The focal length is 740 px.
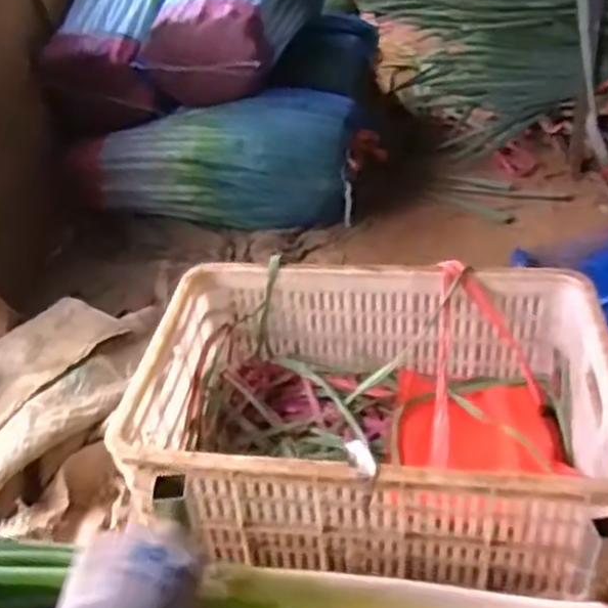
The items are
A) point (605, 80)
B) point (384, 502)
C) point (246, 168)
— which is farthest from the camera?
point (605, 80)

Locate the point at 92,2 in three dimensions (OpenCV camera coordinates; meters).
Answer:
(-0.469, -0.669, 1.614)

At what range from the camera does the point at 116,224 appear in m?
1.550

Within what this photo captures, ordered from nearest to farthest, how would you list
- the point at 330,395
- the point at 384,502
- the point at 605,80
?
the point at 384,502 → the point at 330,395 → the point at 605,80

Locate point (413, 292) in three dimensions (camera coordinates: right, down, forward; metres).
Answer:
(0.141, -0.015, 0.960)

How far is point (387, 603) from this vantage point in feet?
1.981

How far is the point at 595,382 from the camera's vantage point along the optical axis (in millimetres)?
813

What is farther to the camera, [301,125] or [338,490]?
[301,125]

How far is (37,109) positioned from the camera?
1432 millimetres

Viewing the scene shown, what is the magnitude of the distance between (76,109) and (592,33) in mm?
1082

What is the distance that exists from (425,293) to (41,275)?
85.9cm

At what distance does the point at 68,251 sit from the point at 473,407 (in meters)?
0.979

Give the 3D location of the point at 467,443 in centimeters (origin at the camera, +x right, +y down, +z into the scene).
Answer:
(20.1, 17.2, 91.5)

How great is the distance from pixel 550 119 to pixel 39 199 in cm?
124.9

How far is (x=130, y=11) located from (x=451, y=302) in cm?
107.8

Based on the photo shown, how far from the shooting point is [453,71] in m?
1.785

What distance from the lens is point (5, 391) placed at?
1.078m

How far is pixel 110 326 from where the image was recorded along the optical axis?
1.156 metres

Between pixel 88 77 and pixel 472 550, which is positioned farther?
pixel 88 77

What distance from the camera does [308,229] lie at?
1.551m

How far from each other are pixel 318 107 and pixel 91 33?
0.504 metres

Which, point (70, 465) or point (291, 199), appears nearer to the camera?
point (70, 465)

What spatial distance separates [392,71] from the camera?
2.150 m
